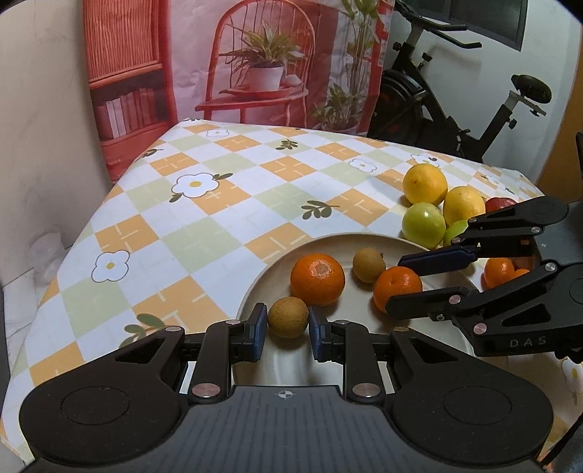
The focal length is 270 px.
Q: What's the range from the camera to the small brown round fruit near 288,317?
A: 160 mm
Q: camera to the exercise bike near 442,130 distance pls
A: 1111 mm
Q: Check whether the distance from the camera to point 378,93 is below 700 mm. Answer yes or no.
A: no
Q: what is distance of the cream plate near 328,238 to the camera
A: 216 mm
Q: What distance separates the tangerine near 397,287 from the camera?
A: 174 mm
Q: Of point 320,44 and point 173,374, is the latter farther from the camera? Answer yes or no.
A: no
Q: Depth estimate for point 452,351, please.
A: 73 mm
